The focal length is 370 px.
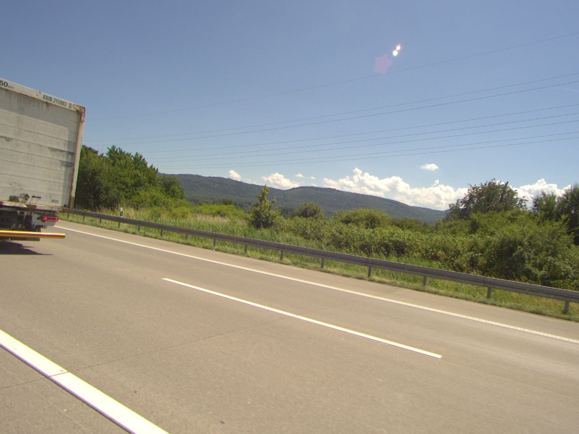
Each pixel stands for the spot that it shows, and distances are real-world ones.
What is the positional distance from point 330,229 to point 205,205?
33.9 meters

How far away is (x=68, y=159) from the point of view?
8.71 m

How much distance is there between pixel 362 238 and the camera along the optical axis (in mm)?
22633

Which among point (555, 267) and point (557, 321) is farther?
point (555, 267)

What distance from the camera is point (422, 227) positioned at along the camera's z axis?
54.1m

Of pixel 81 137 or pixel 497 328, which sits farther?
pixel 81 137

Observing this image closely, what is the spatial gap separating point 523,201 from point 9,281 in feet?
207

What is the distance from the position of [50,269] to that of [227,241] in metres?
9.73

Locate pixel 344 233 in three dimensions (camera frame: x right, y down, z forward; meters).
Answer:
(3.54, 1.04, 23.25)

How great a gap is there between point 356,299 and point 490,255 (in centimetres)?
1267

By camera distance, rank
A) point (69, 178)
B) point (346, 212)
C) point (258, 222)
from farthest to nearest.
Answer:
point (346, 212)
point (258, 222)
point (69, 178)

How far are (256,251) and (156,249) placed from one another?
4796 mm

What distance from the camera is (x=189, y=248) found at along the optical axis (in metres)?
16.4

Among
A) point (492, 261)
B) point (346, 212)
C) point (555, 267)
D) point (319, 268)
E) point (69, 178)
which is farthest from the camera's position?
point (346, 212)

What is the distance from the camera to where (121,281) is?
7.41 m

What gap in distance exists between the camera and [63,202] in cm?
869

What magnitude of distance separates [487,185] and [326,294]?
57248 mm

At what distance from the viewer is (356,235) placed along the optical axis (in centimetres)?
2355

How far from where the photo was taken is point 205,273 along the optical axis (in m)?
9.75

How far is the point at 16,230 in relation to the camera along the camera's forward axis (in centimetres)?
959

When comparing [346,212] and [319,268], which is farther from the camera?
[346,212]

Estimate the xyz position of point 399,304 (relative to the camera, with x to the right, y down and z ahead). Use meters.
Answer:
(2.68, 2.05, 8.75)

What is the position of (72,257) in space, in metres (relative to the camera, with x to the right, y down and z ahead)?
(-5.62, 1.01, 9.72)
